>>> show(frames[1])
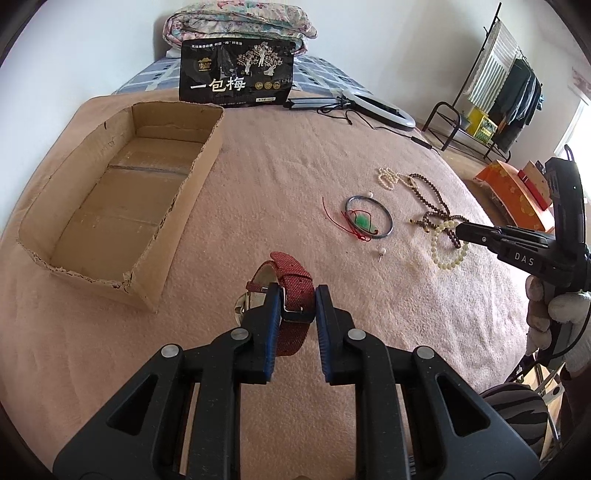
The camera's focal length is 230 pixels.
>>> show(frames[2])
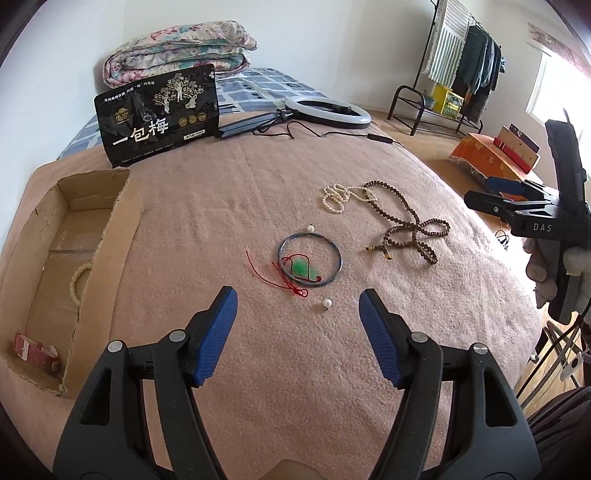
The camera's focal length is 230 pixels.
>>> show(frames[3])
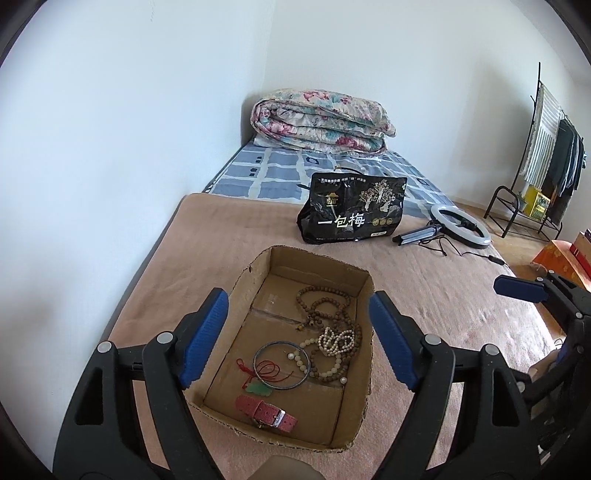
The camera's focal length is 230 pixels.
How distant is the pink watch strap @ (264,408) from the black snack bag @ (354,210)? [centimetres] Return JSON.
{"answer_cm": 39.8}
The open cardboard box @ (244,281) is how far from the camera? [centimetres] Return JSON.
{"answer_cm": 29.8}
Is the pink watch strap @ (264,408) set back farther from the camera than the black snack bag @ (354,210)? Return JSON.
{"answer": false}
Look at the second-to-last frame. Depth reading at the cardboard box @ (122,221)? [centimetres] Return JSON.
{"answer_cm": 19.3}
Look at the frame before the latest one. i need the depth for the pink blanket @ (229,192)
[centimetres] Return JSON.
{"answer_cm": 30.4}
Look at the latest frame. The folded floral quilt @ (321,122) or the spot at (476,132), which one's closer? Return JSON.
{"answer": "folded floral quilt @ (321,122)"}
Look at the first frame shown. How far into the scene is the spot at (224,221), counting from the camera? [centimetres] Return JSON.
{"answer_cm": 23.1}
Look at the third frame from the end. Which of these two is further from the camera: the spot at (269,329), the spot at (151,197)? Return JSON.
{"answer": "spot at (151,197)"}
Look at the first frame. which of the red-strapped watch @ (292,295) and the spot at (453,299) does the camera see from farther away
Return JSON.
{"answer": "spot at (453,299)"}
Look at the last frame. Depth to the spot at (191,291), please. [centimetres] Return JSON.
{"answer_cm": 32.8}
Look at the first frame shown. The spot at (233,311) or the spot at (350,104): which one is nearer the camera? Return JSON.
{"answer": "spot at (233,311)"}
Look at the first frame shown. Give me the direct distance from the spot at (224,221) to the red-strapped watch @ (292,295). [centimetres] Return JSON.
{"answer_cm": 14.7}
